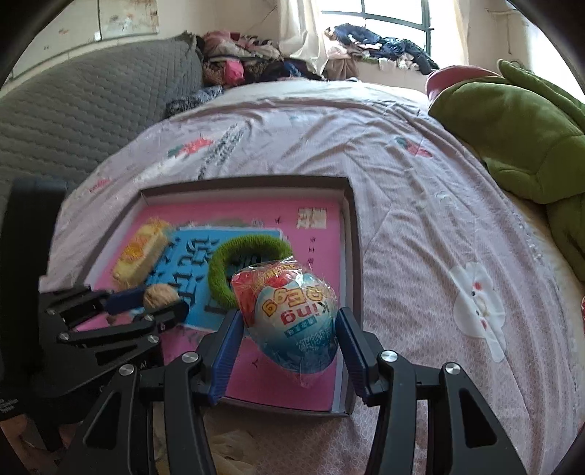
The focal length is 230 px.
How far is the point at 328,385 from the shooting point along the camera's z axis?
127 mm

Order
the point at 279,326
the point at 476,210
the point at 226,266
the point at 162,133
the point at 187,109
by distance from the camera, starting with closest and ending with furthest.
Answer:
1. the point at 279,326
2. the point at 226,266
3. the point at 476,210
4. the point at 162,133
5. the point at 187,109

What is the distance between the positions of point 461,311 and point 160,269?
11.29 inches

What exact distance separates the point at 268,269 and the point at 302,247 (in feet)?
0.29

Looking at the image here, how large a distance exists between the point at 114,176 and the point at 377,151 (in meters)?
0.57

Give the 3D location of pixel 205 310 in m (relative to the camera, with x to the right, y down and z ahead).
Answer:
(-0.070, 0.046, 0.173)

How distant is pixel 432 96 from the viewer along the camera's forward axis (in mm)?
429

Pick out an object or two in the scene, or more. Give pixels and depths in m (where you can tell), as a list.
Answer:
- lilac printed sheet (421,190): 0.248 m
- plastic-wrapped toy egg (289,314): 0.103 m
- window (395,9)
- grey padded headboard (73,110)

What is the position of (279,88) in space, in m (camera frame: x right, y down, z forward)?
(-0.053, -0.853, 0.912)

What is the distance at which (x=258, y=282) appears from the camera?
4.60 inches

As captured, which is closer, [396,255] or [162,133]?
[396,255]

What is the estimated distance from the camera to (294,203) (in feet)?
0.81

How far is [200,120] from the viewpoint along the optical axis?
54.8 cm

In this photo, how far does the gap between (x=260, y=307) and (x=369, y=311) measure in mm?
93

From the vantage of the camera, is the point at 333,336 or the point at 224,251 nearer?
the point at 333,336

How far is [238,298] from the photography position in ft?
0.41

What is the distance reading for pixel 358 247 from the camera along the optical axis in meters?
0.17

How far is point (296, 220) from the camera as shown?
0.23m
